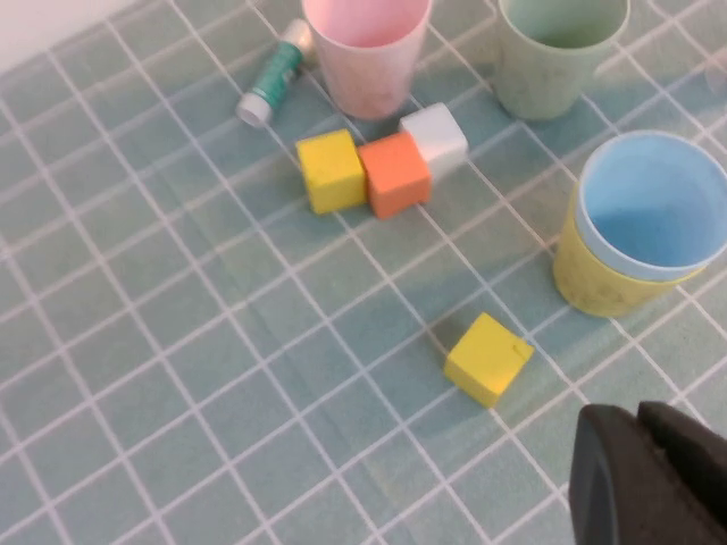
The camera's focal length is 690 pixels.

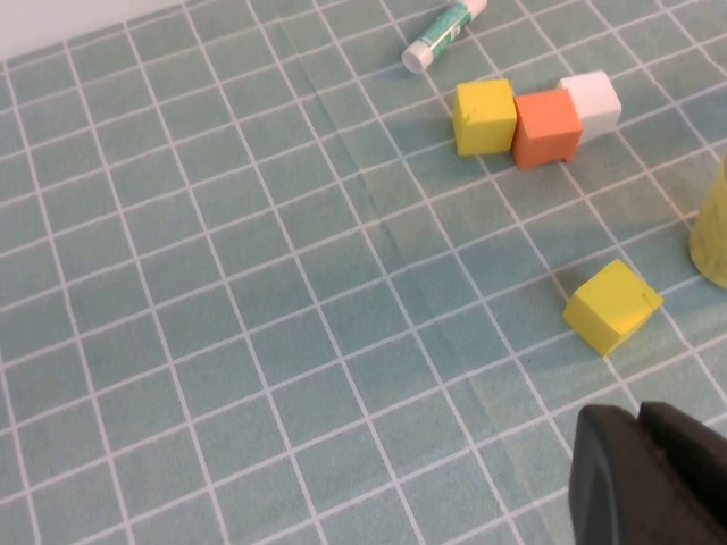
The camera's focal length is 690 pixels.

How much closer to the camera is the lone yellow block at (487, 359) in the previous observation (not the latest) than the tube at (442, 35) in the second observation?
0.121 m

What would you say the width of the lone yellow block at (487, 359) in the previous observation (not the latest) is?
about 0.036 m

